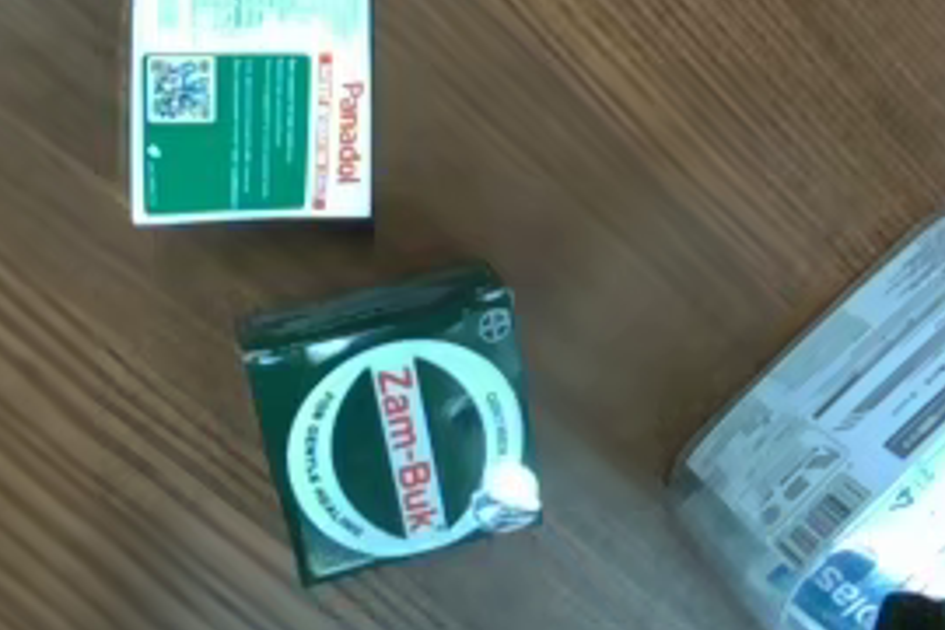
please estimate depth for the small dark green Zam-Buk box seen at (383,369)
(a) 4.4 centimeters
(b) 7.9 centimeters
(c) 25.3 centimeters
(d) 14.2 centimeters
c
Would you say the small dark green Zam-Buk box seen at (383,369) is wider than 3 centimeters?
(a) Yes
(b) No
a
